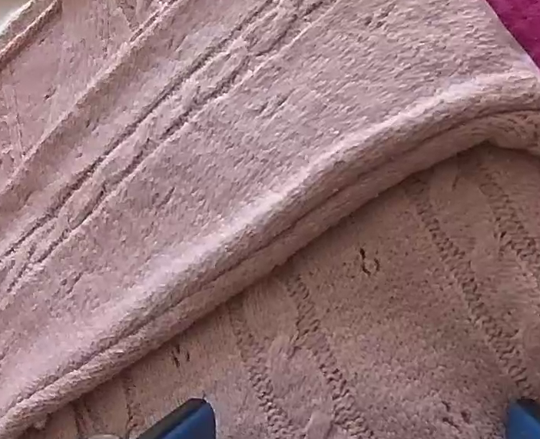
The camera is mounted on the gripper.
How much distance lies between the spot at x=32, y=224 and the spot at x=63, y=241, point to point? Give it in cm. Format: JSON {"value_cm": 2.4}
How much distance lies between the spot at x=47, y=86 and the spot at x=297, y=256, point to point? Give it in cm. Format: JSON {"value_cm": 18.9}
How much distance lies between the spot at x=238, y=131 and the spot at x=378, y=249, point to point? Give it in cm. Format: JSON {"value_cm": 7.1}
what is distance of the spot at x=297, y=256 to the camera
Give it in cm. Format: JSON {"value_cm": 18.3}
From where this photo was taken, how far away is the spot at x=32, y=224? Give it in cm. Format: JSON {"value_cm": 23.8}
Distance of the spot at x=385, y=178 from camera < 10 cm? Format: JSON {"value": false}
